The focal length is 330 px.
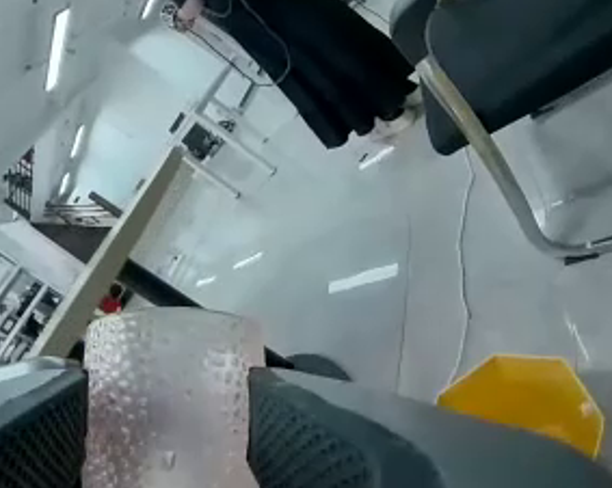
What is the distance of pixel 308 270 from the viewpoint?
4.672 ft

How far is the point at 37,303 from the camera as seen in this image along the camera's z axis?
10.233 feet

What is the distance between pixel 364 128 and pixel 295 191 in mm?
699

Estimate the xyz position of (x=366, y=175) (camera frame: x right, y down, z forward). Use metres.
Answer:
(0.270, -0.290, 1.485)

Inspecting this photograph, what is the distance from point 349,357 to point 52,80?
14.401 ft

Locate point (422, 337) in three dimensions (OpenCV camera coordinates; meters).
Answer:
(0.300, 0.233, 0.870)

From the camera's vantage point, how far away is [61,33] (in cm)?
239.7

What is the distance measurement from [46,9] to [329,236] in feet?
13.315

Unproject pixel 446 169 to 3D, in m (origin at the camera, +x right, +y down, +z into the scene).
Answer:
(0.475, -0.234, 1.127)

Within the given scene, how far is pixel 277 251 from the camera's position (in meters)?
1.732

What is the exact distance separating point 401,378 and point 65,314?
795 millimetres

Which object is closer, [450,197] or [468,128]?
[468,128]

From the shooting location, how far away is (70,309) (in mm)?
255

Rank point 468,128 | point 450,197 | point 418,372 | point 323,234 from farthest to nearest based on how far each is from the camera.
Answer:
point 323,234
point 450,197
point 418,372
point 468,128

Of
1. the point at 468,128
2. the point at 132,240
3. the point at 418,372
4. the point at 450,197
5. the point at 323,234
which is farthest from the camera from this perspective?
the point at 323,234

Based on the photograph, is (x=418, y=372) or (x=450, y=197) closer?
(x=418, y=372)

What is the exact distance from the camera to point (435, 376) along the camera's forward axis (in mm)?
783

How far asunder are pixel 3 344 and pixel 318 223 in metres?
3.851

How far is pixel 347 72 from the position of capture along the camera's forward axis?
1.251 meters

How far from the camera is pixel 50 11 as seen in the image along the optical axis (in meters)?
2.475

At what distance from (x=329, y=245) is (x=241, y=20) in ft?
3.202

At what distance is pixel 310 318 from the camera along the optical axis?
123.2 cm
